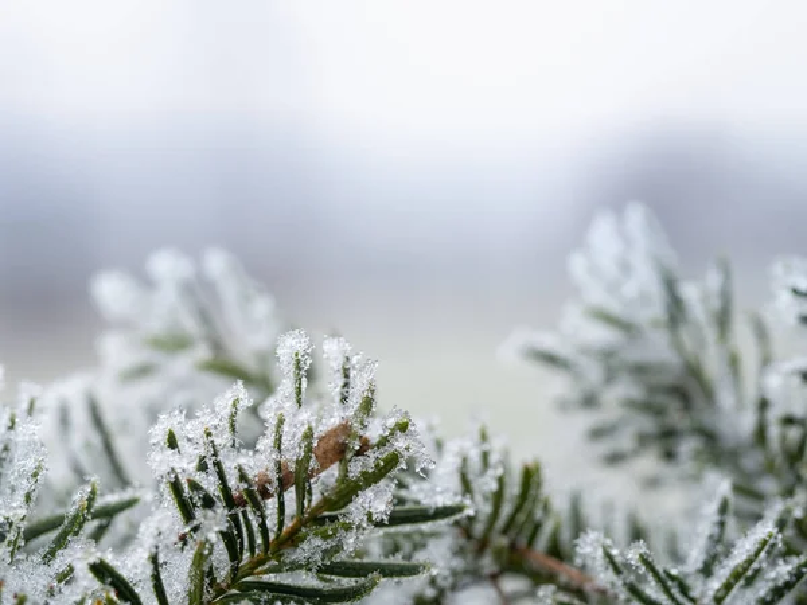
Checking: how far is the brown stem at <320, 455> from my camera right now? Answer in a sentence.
From the viewpoint of this photo, the brown stem at <320, 455> is 7.3 inches away.
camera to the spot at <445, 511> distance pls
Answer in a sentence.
The distance from the camera to the spot at <445, 511> is 8.0 inches.
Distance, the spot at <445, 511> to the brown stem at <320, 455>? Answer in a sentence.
The straight-line distance between the spot at <445, 511> and the brown stem at <320, 455> is 1.1 inches.
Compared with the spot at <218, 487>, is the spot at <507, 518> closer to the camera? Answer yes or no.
no
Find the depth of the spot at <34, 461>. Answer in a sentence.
The distance from the camera to the spot at <34, 461> comes out to 7.4 inches.
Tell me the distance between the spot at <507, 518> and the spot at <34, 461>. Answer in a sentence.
The spot at <507, 518> and the spot at <34, 461> sit about 4.0 inches from each other.
